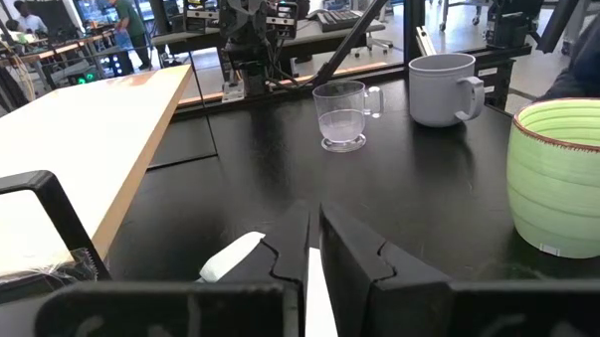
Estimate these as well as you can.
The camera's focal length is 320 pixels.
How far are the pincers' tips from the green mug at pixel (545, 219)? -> 22.2 cm
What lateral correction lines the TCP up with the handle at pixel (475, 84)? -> right: 22.9 cm
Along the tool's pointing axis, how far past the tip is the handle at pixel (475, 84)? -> 31.6 cm
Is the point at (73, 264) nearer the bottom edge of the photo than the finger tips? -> yes
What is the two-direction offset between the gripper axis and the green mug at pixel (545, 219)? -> right: 18.2 cm, down: 6.4 cm
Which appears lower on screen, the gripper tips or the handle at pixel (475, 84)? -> the gripper tips
